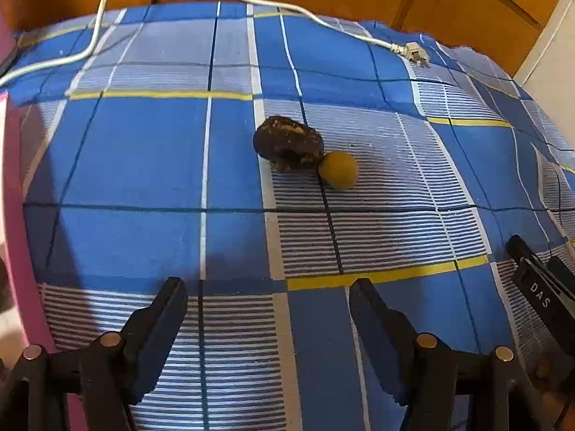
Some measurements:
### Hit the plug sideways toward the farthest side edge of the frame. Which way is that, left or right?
left

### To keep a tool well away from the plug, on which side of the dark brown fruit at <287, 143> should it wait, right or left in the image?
left

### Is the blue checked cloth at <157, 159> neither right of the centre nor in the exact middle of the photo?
yes

